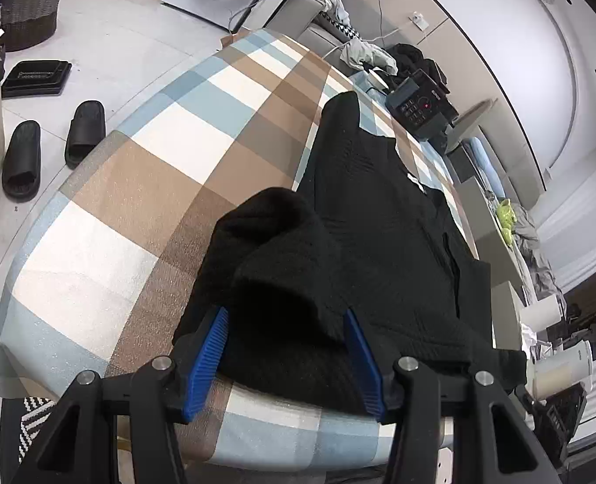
Query: What's the length of the vector from the black knit garment @ (373, 238) to the point at (228, 165)? I need it in mm.
Result: 177 millimetres
Query: Compute the depth of the black knit garment @ (373, 238) in camera coordinates. I need it in mm.
Result: 302 millimetres
Query: Estimate the distance from the camera to the checked table @ (127, 194). I need it in mm.
Result: 154 millimetres
Query: How far does the point at (228, 165) lie from the point of view of this shot? I need it in mm.
Result: 225 millimetres
Query: closer one? the point at (491, 102) / the point at (343, 219)
Result: the point at (343, 219)
Query: Guess how far the point at (471, 168) is from the lens. I need it in mm.
Result: 2400 millimetres
Query: From where the camera stands, is the point at (301, 152) or the point at (289, 369) closer?
Result: the point at (289, 369)
